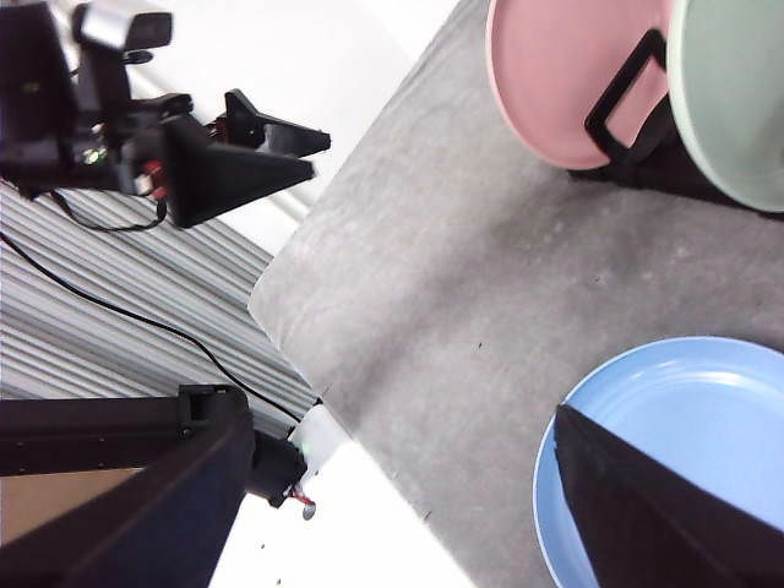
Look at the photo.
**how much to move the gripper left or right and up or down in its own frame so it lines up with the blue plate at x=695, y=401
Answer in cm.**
The alignment correction needed for the blue plate at x=695, y=401 in the gripper frame is 19.4 centimetres to the right and 12.9 centimetres down.

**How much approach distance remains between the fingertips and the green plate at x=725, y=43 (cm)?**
The green plate at x=725, y=43 is 26.0 centimetres ahead.

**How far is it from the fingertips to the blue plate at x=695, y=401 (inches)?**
12.5 inches.

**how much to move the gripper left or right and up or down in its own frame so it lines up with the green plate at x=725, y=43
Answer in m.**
Shift 0.194 metres to the right and 0.091 metres up.

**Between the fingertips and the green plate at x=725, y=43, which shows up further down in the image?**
The fingertips are further down in the image.

